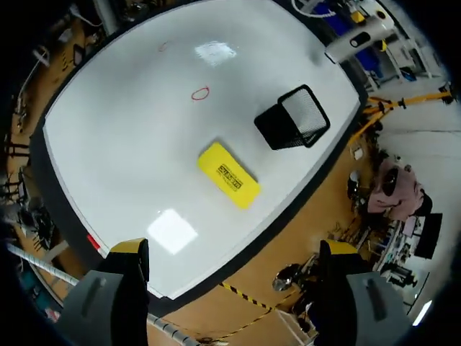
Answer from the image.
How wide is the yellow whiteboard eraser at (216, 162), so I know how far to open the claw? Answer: That'd be about 0.045 metres.
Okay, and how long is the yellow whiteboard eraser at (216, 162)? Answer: Looks like 0.110 metres.
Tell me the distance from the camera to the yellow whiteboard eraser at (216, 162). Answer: Roughly 0.233 metres.
